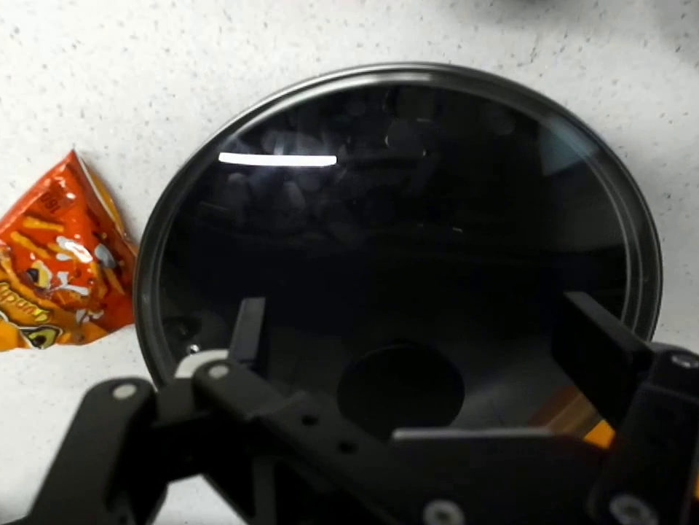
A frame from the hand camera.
Query: Looking at this photo, what's the depth of the orange snack bag near x=60, y=270?
Result: Approximately 28.8 cm
Query: Range to the surface at x=371, y=57?
Result: Approximately 28.8 cm
Query: what is distance of the surface at x=62, y=47 to the camera
Result: Approximately 27.9 cm
Query: Please report the distance between the lens and the surface at x=377, y=67.
Result: Approximately 25.6 cm
Query: The surface at x=152, y=273 is how far from the surface at x=377, y=67?
Result: Approximately 15.7 cm
